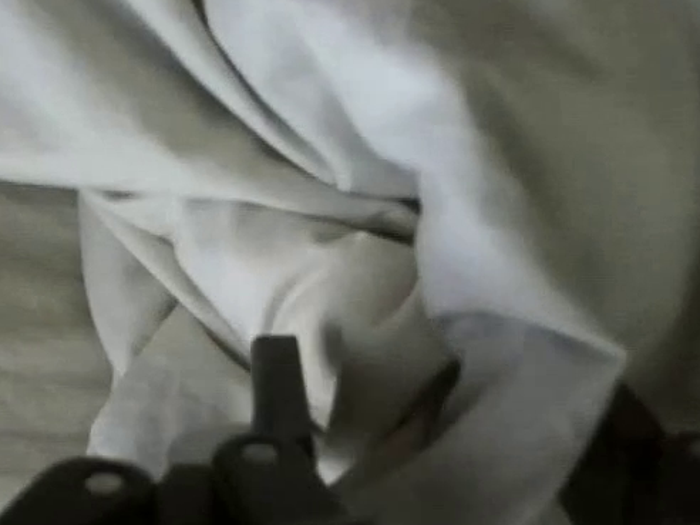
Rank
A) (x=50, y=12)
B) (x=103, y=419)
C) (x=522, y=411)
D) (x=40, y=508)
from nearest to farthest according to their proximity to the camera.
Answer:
(x=40, y=508) < (x=522, y=411) < (x=50, y=12) < (x=103, y=419)

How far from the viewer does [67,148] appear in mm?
184

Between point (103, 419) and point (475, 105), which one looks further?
point (103, 419)

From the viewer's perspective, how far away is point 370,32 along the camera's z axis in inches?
5.87

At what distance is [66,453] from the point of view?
0.650ft

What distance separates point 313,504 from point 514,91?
2.65 inches

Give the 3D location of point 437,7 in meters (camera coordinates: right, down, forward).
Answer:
(0.012, -0.036, 0.149)

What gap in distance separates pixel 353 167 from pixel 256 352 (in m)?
0.033

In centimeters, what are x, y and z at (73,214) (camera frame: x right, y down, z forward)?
(-6.2, -1.1, 22.7)

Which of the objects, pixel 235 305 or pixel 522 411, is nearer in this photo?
pixel 522 411

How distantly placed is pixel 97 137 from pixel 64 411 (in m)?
0.058

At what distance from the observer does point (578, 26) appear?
0.154 meters

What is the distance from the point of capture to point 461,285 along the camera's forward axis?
0.502 feet

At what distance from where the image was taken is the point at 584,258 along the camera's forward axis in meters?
0.152

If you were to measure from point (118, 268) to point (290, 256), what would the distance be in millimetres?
51

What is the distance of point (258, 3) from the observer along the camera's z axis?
0.157 m

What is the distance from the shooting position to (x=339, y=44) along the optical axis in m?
0.153

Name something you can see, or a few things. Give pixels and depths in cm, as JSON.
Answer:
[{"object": "blanket", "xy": [555, 36], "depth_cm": 15.2}]
